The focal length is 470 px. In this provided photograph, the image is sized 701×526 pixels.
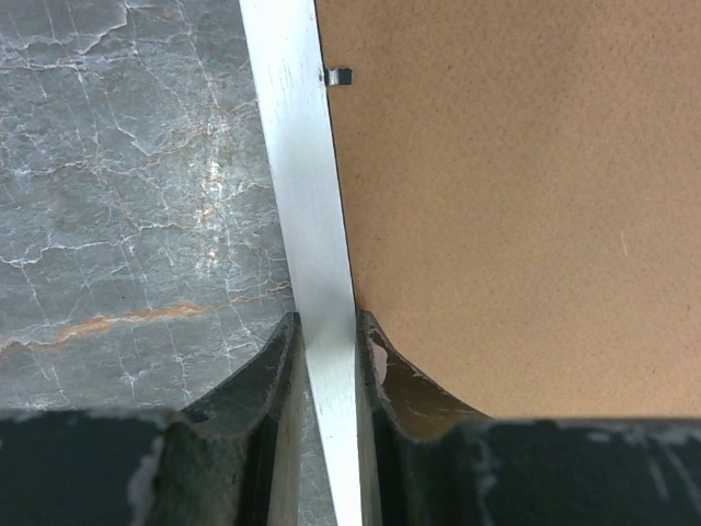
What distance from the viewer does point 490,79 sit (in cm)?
13.9

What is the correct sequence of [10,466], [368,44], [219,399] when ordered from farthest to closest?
[368,44], [219,399], [10,466]

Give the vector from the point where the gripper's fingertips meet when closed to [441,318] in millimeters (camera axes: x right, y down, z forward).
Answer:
(38, 0, 17)

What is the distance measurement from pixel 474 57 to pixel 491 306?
0.08m

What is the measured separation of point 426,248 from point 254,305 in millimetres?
64

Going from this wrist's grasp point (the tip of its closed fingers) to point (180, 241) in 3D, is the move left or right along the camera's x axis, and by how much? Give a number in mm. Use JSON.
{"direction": "left", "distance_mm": 51}

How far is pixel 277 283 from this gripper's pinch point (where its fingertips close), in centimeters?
2.9

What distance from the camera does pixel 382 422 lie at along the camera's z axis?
0.225ft

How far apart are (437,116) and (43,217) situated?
0.429ft

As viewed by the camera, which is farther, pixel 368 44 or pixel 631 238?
pixel 631 238

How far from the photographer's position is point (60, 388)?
0.577 feet

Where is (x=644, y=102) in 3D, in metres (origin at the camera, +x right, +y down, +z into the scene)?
(0.087, -0.048, 0.143)

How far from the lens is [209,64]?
5.46 inches

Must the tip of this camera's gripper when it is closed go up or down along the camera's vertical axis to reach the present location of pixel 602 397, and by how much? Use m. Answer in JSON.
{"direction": "down", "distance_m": 0.032}

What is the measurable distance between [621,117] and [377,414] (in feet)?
0.41

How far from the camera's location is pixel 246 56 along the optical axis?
0.454 feet

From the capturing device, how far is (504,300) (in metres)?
0.17

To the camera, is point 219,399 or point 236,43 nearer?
point 219,399

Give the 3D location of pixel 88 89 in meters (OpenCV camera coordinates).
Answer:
(-0.079, -0.052, 0.139)

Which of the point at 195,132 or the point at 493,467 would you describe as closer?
the point at 493,467

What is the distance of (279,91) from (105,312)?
3.90 inches

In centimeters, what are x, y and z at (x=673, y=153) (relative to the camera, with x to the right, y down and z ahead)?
(9.9, -3.4, 14.8)

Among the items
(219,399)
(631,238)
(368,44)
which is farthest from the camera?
(631,238)

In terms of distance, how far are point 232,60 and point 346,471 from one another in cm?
15.7

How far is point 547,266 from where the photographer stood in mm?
160

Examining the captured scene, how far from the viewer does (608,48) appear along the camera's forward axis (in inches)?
5.40

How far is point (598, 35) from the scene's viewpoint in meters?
0.14
